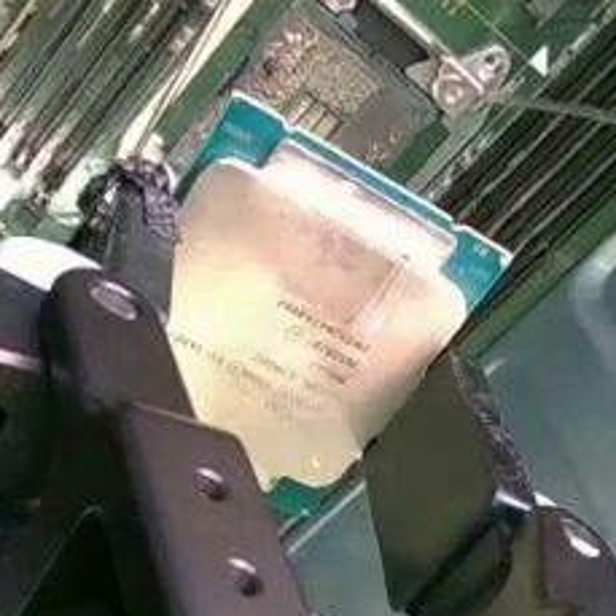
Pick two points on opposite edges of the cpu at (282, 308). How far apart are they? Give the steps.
Actual size ≈ 4.1 cm
Edge pixels: (178, 239), (406, 391)
Size in pixels = √((406 - 178)² + (391 - 239)²) = 274 px
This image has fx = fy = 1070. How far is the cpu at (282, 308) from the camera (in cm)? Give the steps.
Depth = focal length × actual size / size in pixels = 1070 × 4.1 / 274 = 16.0 cm
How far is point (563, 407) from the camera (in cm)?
28.9
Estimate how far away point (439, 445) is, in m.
0.146
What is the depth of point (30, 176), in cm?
30.0
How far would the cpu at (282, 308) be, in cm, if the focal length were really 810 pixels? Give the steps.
Depth = focal length × actual size / size in pixels = 810 × 4.1 / 274 = 12.1 cm
